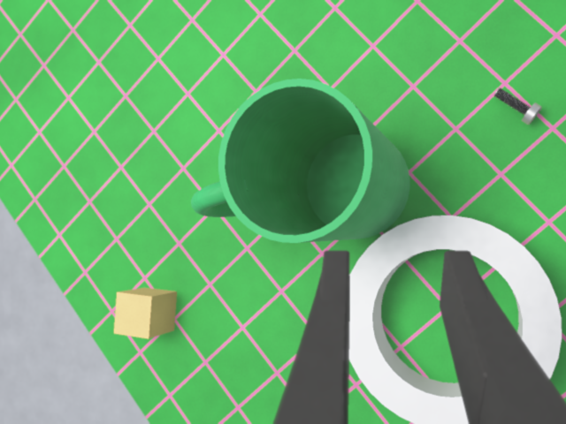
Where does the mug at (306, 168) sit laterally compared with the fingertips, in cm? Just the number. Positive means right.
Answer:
-3.9
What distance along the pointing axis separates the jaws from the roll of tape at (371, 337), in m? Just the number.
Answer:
0.098
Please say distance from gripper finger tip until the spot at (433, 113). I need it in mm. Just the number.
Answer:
177
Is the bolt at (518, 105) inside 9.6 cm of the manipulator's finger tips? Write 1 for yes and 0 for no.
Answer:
0
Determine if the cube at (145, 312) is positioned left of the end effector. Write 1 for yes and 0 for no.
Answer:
1
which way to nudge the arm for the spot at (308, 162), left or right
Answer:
left
